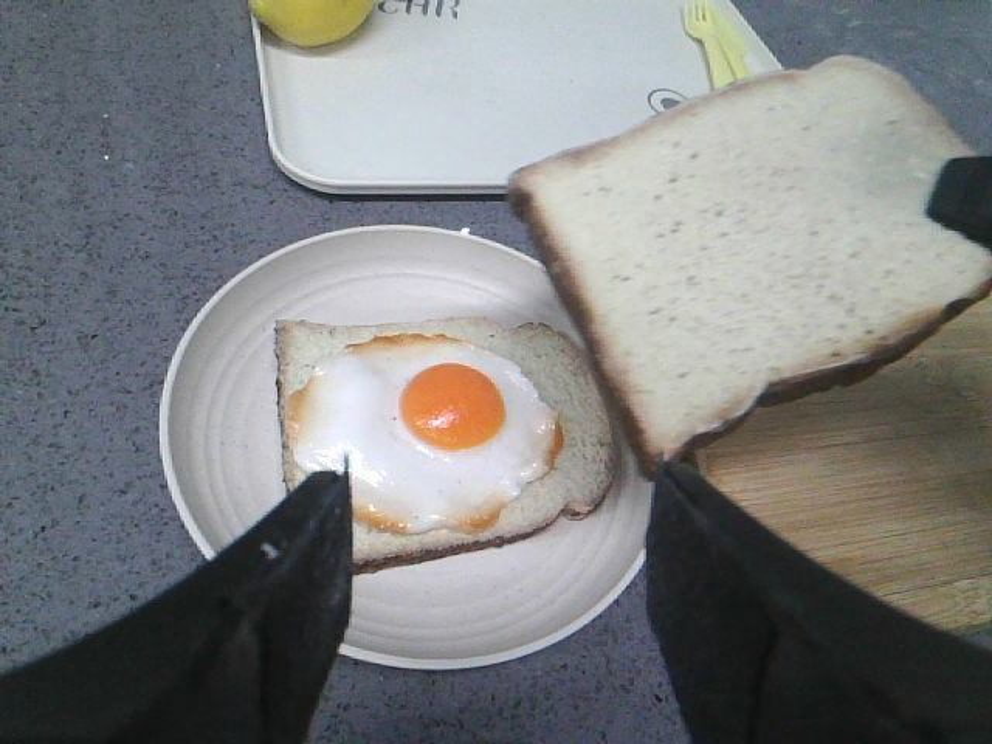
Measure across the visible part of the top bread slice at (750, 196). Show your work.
Physical size ≈ 10.8 cm
Opposite edges: (704, 96), (836, 384)
Apparent size = √((836 - 704)² + (384 - 96)²) = 317 px
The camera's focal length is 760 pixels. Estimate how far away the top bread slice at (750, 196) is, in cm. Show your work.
Distance = focal length · physical size / apparent size = 760 · 10.8 / 317 = 25.9 cm
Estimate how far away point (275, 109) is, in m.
0.420
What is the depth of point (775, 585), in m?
0.080
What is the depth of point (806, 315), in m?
0.237
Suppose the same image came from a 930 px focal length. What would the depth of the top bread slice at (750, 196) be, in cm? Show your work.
Distance = focal length · physical size / apparent size = 930 · 10.8 / 317 = 31.7 cm
